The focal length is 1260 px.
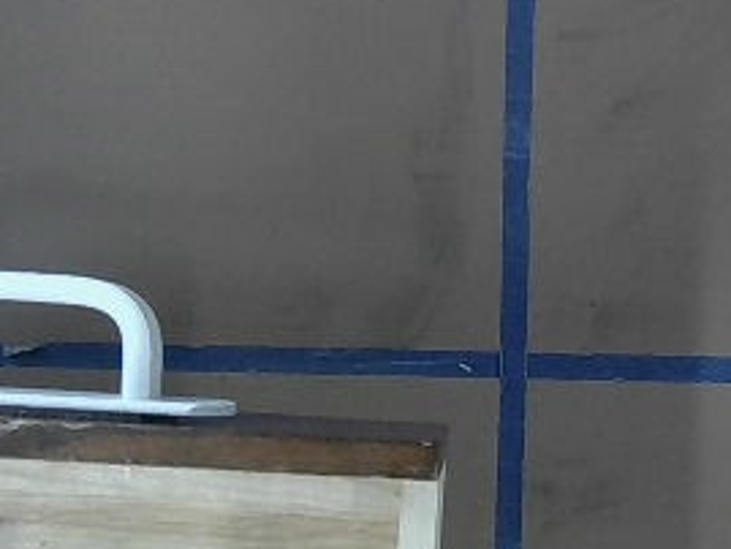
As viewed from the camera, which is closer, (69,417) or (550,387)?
(69,417)

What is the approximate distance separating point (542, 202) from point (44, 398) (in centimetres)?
20.7

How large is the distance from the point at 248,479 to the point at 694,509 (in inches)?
8.91

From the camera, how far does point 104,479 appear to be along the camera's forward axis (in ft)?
1.007

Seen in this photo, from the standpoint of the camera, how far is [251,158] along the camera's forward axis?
0.475 meters

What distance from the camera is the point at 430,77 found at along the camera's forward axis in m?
0.466

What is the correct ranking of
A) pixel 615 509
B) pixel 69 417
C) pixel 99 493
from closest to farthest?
pixel 69 417 → pixel 99 493 → pixel 615 509

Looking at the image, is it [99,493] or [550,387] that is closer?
[99,493]

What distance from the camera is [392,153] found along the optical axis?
46.9 cm

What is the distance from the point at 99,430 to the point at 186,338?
0.183m

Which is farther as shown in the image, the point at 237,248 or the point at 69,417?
the point at 237,248

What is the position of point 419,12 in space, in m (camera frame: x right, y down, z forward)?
(0.020, -0.095, 0.465)

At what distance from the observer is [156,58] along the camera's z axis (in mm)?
477

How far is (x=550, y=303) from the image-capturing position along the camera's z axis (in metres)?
0.466

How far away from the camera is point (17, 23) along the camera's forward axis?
0.482m

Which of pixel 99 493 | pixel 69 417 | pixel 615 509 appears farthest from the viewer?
pixel 615 509

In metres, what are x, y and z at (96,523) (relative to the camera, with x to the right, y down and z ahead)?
(-0.076, 0.071, 0.364)

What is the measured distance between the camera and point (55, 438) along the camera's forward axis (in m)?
0.300

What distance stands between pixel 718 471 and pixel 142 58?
26.3 centimetres

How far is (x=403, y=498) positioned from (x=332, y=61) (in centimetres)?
21.1

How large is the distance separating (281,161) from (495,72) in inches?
3.37

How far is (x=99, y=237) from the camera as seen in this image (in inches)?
19.04

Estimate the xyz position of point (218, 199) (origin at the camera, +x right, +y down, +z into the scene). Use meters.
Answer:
(-0.054, -0.027, 0.478)
